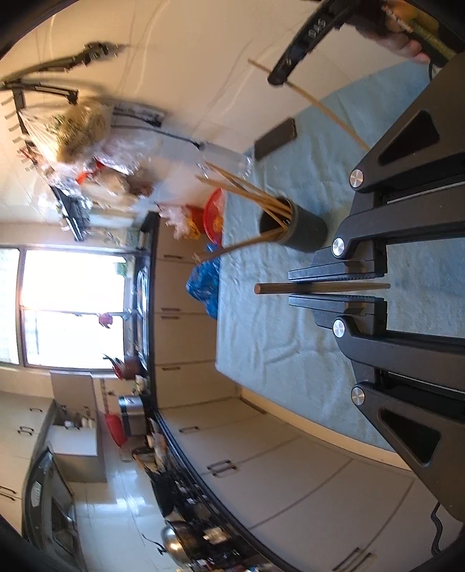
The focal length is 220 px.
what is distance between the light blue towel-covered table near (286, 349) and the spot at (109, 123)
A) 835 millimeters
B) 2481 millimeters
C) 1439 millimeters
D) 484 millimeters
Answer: A)
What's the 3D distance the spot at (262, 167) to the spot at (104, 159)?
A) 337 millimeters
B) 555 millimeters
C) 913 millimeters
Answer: B)
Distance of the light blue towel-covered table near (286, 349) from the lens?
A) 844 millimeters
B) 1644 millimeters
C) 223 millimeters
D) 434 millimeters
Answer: D)
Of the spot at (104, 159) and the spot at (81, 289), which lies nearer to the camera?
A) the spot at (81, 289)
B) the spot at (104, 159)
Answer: B)
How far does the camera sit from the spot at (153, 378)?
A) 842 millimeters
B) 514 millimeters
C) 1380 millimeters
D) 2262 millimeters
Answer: C)
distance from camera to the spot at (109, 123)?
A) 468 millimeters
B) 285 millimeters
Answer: A)
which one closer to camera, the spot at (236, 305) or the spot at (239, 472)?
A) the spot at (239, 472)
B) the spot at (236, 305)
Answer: B)
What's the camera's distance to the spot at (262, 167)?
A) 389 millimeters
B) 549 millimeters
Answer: B)
